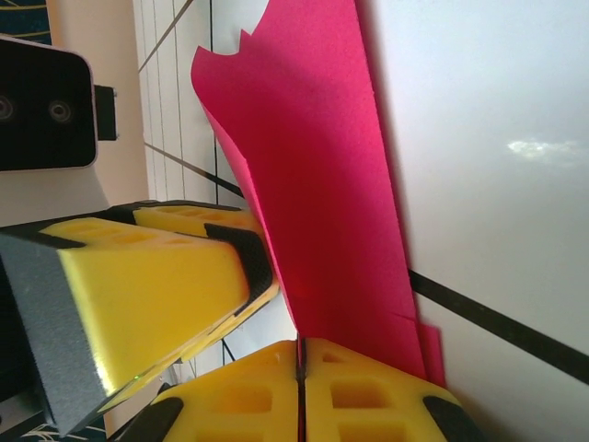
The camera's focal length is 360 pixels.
Out of the point at (447, 319) and the paper @ (322, 184), closest to the camera is the point at (447, 319).
A string stretched from the point at (148, 242) to the paper @ (322, 184) would measure 0.05 m.
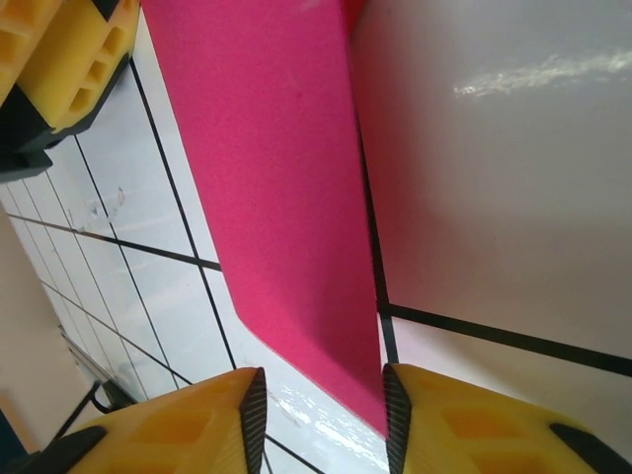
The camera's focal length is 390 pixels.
A string stretched from the paper @ (268, 168) to the point at (343, 177) would measure 0.03 m.
